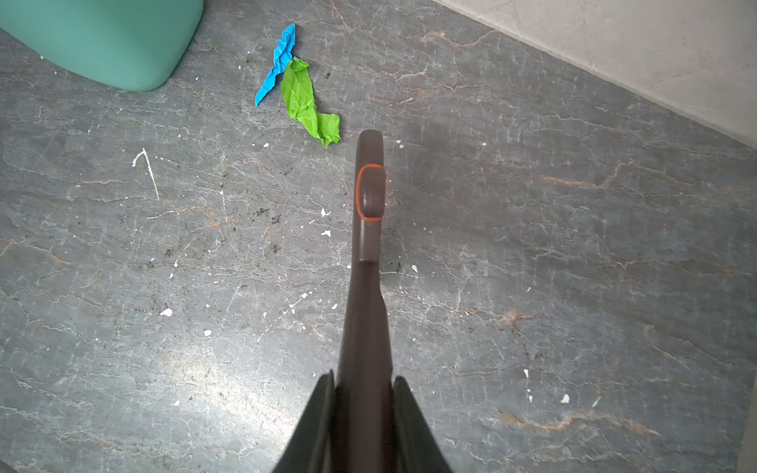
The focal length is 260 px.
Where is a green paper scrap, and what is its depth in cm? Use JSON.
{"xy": [321, 123], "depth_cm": 32.8}
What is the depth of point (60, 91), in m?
0.350
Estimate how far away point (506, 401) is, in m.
0.286
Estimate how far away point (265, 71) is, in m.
0.357
